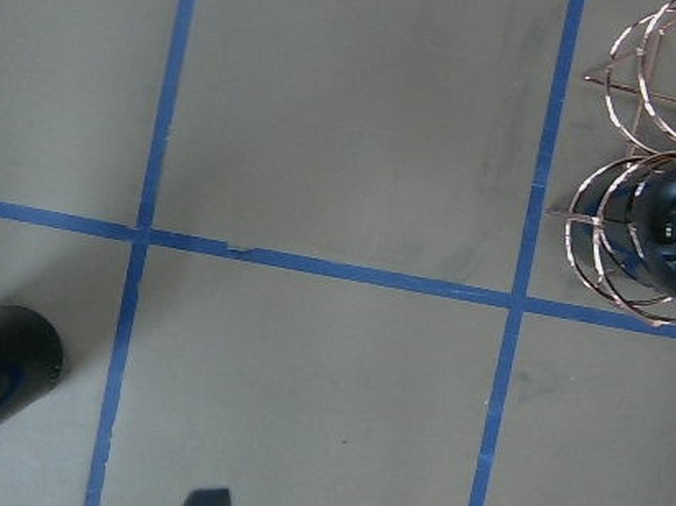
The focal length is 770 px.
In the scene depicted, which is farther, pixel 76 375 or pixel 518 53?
pixel 76 375

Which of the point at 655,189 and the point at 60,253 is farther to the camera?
the point at 60,253

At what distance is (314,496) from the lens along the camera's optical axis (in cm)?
50.4

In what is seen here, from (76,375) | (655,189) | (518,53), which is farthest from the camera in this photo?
(76,375)

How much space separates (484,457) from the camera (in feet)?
1.628

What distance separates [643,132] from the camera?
475mm

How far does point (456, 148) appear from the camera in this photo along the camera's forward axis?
482 millimetres

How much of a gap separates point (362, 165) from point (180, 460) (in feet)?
0.733

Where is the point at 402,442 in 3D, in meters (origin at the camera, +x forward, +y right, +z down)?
(0.498, 0.042, 0.123)

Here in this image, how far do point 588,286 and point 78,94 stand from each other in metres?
0.340

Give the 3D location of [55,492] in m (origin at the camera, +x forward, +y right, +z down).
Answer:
(0.514, -0.180, 0.153)

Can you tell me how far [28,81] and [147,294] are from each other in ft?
0.503

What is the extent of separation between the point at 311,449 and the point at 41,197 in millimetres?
235

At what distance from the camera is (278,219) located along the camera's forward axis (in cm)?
49.2

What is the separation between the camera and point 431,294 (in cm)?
49.0

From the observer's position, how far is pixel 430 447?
49.8cm

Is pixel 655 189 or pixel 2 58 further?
pixel 2 58

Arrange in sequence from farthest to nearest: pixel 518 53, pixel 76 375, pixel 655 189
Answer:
pixel 76 375 > pixel 518 53 > pixel 655 189

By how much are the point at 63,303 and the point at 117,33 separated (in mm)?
174

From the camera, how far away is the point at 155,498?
0.511m

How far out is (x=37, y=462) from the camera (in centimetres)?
51.4

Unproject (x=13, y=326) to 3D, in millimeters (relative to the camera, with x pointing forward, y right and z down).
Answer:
(470, -190, 43)

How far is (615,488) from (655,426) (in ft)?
0.158
